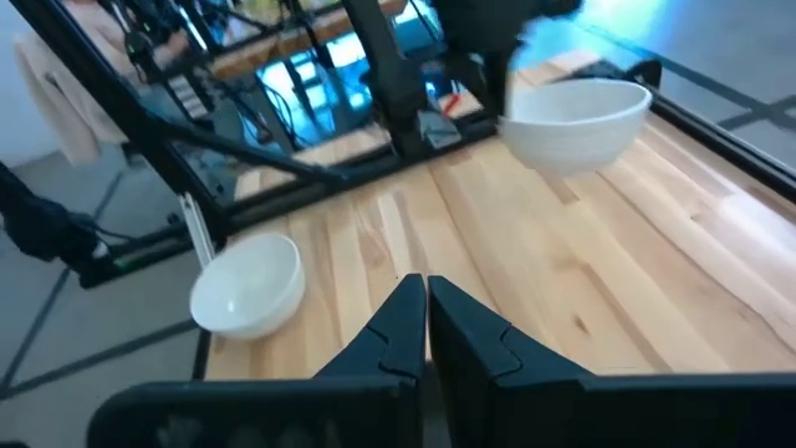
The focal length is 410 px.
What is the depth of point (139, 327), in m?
1.835
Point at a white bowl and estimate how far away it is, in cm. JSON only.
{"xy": [246, 293], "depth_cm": 56.1}
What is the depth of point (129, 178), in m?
2.832
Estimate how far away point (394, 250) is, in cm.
57.5
